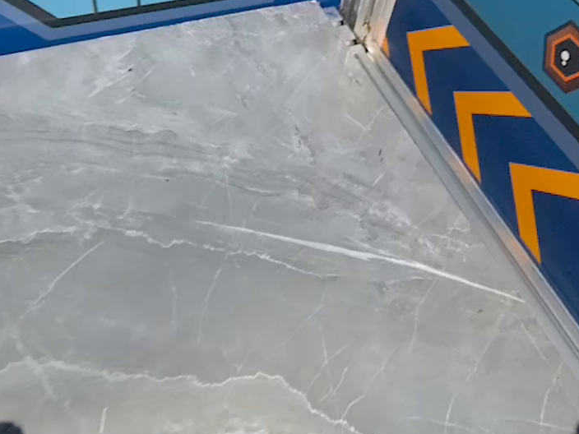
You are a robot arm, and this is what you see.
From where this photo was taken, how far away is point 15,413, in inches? Approximately 12.5 in.
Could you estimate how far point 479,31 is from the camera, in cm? I'd say 45.2 cm.
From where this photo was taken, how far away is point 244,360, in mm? Maybe 349 mm.
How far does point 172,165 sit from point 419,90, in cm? Around 27.0 cm, point to point.
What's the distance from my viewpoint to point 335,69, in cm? Close to 49.4 cm.
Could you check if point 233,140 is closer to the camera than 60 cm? yes
